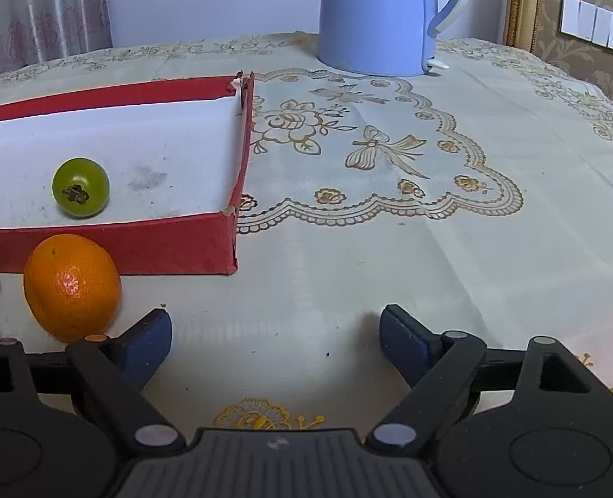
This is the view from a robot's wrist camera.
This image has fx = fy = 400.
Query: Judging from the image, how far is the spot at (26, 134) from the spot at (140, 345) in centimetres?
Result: 30.7 cm
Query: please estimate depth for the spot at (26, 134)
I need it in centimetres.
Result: 29.3 cm
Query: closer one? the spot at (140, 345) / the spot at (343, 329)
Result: the spot at (140, 345)
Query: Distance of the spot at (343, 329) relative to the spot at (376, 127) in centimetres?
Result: 20.2 cm
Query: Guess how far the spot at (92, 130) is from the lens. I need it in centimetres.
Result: 29.5 cm
